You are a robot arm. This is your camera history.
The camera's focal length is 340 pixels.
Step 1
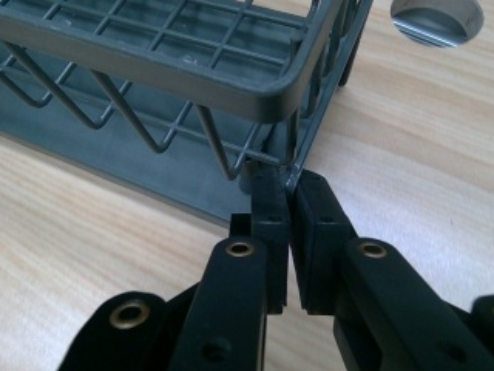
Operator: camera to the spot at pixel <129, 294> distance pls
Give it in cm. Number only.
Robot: 6.2
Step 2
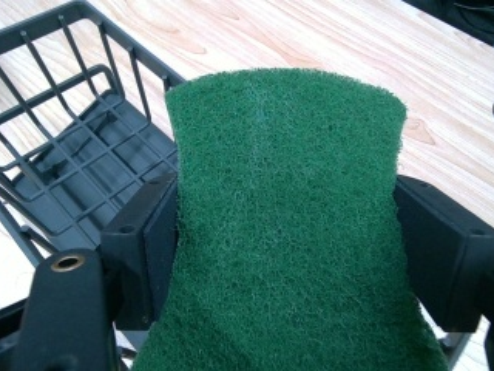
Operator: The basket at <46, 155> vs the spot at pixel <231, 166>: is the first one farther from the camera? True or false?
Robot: True
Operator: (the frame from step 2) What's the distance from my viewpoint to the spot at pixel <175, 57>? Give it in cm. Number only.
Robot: 31.0
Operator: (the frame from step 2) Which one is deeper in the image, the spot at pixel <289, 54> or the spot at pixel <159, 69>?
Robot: spot at pixel <289, 54>
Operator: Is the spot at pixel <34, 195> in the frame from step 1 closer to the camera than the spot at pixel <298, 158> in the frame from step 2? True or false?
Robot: False
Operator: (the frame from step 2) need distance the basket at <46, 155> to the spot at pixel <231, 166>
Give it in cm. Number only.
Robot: 18.4
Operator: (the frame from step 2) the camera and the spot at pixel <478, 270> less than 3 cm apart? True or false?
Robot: False
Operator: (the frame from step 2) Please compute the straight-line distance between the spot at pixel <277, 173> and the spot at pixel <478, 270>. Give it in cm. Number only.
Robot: 4.8
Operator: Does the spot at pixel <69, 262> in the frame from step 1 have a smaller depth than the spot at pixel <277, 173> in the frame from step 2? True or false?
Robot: False
